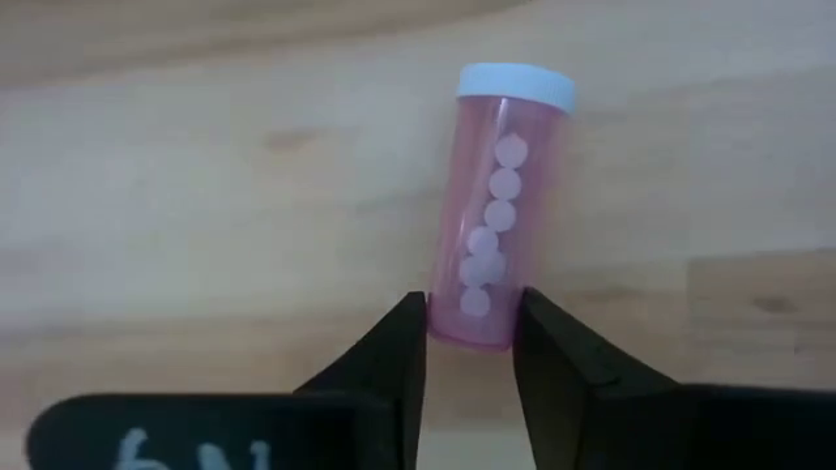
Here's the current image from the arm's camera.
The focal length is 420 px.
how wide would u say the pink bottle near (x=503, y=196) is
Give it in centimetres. About 2.3 centimetres
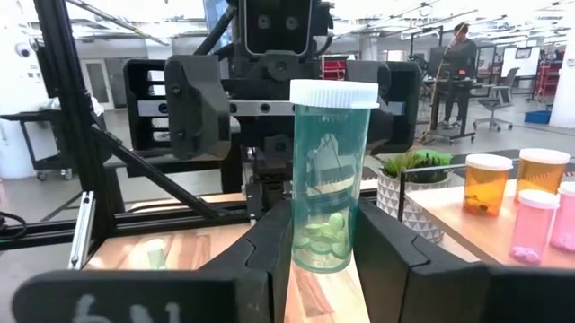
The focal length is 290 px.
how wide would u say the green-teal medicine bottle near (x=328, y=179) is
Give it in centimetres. About 2.2 centimetres
